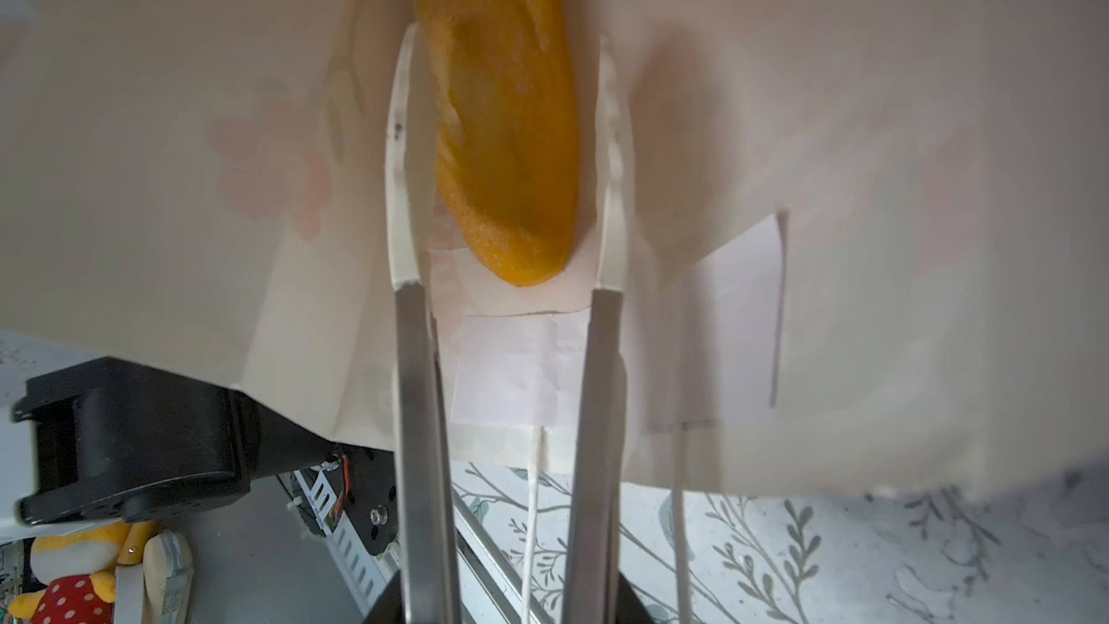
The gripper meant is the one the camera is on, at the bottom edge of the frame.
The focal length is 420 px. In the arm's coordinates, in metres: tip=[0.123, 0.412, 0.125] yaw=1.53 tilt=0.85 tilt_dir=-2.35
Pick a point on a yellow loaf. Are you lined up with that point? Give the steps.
Yellow loaf: pixel (509, 151)
Going straight down, the gripper lands at: (666, 497)
Gap right in the image ≈ -0.023 m
Gap up in the image ≈ 0.117 m
Image right, in the arm's axes = (cos(yaw), sin(yaw)) = (cos(1.53), sin(1.53)) = (0.041, 0.999)
Image up, in the arm's axes = (-sin(yaw), cos(yaw)) = (-0.999, 0.041)
Move = gap right × image right + gap up × image up = -0.023 × (0.041, 0.999) + 0.117 × (-0.999, 0.041) = (-0.118, -0.018) m
Goal = tip + move = (0.123, 0.412) + (-0.118, -0.018) = (0.005, 0.394) m
Distance to move = √((-0.118)² + (-0.018)²) = 0.119 m
Lined up (within 0.02 m)? 0.119 ≥ 0.02, so no
